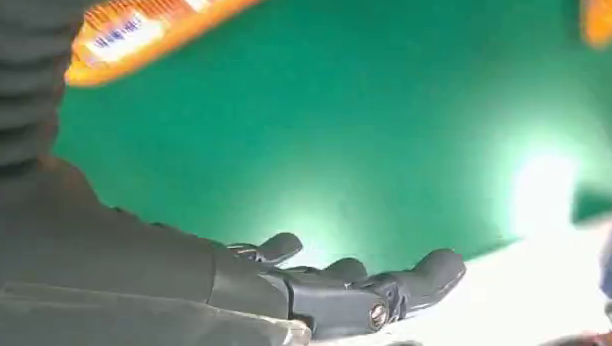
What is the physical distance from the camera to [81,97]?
35.3cm

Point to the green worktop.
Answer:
(346, 117)

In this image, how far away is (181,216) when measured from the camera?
0.478 m

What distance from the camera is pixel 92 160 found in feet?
1.334

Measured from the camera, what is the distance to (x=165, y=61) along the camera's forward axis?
337 mm

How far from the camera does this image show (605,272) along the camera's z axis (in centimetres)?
73.5
